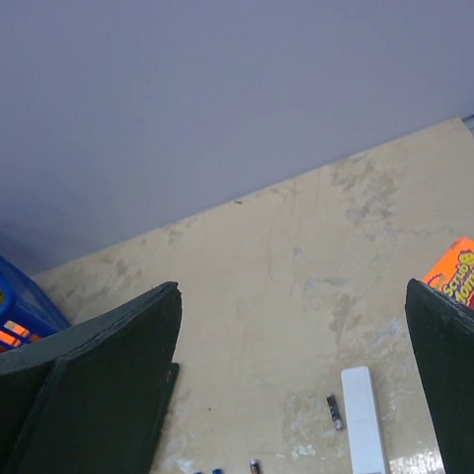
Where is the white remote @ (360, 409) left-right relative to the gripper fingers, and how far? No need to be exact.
3 inches to the right
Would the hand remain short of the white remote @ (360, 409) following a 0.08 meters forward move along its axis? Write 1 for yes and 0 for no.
0
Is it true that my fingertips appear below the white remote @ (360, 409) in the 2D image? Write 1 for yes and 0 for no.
0
